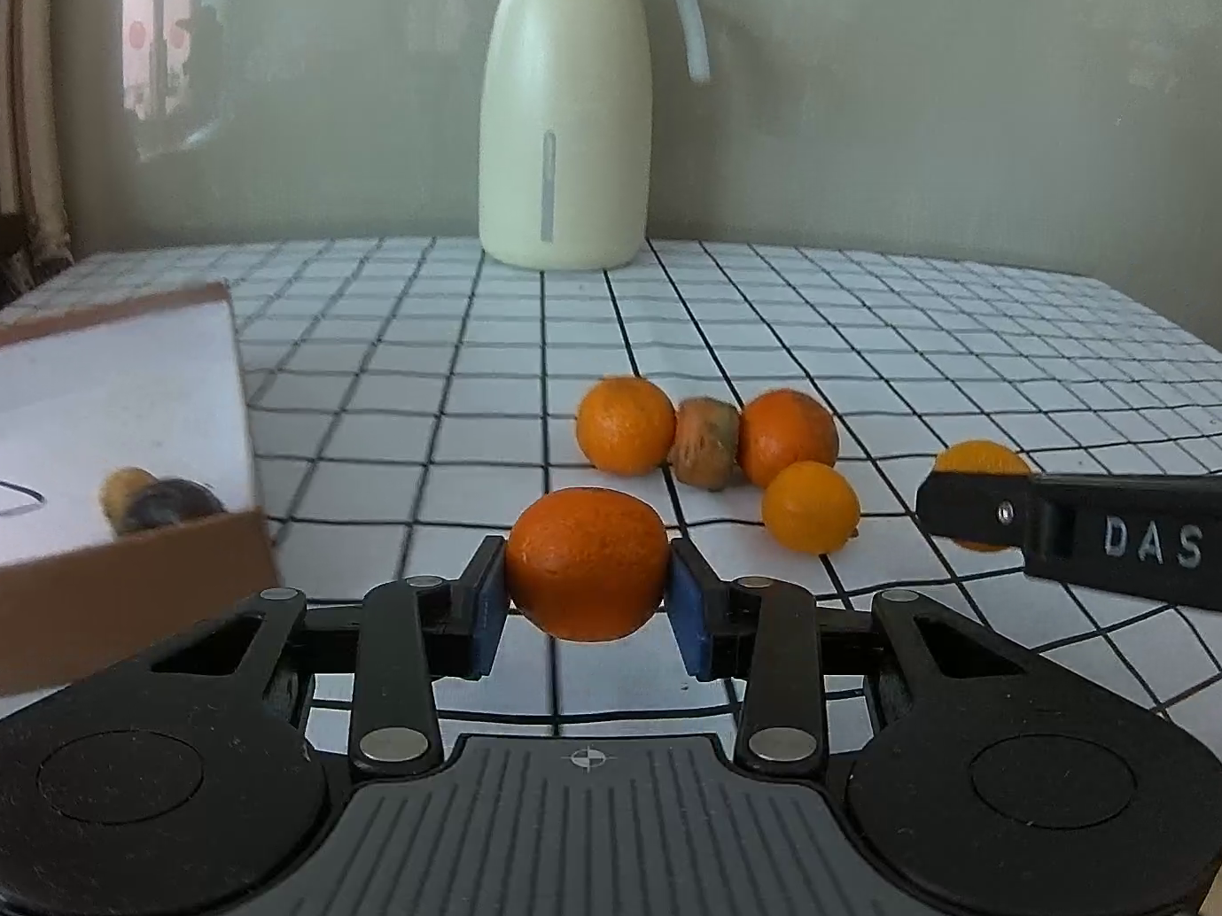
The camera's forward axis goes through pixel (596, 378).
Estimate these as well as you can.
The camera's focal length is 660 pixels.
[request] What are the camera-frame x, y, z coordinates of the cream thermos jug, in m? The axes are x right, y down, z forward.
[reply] (-0.017, -0.196, 0.431)
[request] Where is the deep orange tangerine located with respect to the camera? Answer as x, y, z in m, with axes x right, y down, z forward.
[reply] (0.000, 0.033, 0.128)
